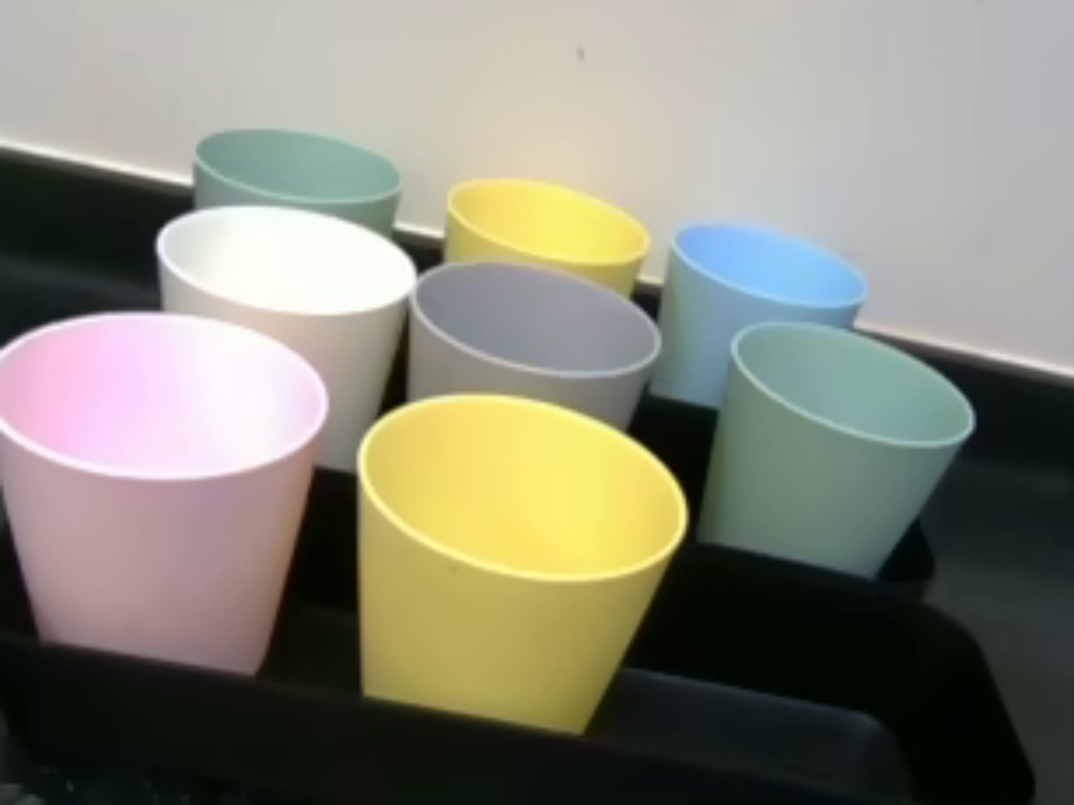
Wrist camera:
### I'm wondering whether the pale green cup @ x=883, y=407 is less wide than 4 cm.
no

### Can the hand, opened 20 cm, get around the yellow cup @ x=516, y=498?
yes

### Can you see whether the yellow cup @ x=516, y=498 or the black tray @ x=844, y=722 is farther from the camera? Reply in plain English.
I think the black tray.

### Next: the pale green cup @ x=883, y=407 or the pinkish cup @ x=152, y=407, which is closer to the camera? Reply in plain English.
That's the pinkish cup.

